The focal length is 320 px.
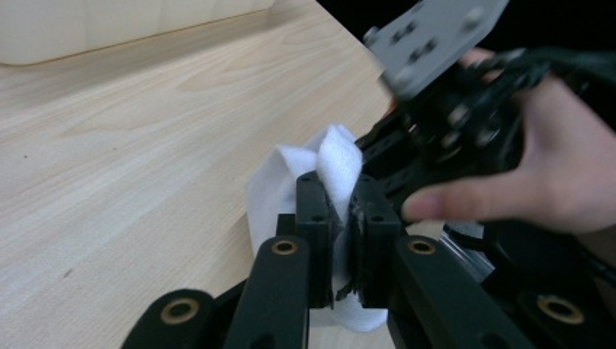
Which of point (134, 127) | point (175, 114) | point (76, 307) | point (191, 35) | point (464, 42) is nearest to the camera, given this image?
point (464, 42)

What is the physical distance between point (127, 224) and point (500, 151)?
20.5cm

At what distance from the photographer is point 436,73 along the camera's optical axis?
5.21 inches

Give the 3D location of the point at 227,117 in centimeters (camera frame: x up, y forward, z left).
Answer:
(4.7, 25.9, 6.6)

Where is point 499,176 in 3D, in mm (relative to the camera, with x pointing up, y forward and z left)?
(-1, 152, -93)

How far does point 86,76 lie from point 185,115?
0.068 metres

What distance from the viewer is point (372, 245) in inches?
3.03

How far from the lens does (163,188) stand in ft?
0.669

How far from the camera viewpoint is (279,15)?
0.376m

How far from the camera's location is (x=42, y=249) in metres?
0.159

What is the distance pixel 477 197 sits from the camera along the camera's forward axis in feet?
0.488

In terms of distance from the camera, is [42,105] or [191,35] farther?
[191,35]

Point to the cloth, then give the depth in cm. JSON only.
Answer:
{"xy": [337, 156], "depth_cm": 10.5}

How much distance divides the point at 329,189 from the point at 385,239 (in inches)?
1.09

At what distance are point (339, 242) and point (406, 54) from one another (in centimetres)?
10.0

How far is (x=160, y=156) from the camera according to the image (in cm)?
21.4

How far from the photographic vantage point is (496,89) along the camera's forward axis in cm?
13.7

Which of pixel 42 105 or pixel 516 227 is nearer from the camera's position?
pixel 42 105
